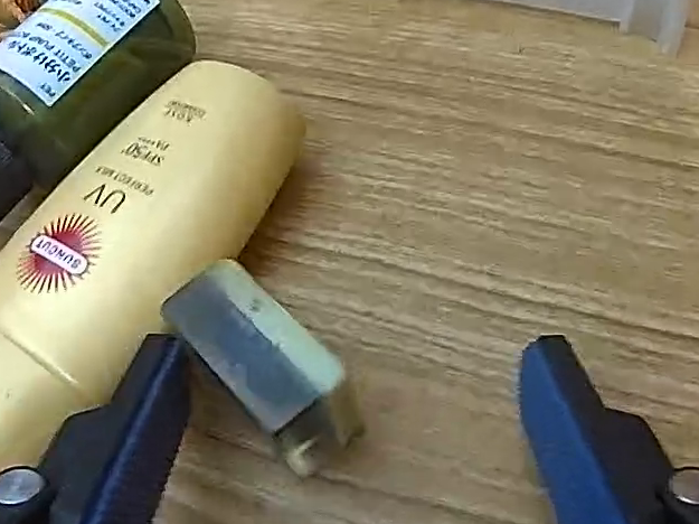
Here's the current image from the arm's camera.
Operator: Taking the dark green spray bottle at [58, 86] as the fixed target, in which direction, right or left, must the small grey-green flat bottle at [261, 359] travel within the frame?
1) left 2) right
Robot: 1) left
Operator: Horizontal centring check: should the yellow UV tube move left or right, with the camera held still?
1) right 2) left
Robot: 1) right
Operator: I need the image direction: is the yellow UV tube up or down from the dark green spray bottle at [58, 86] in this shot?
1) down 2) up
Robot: 1) down
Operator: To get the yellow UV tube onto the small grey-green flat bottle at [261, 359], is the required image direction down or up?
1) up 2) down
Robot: 2) down
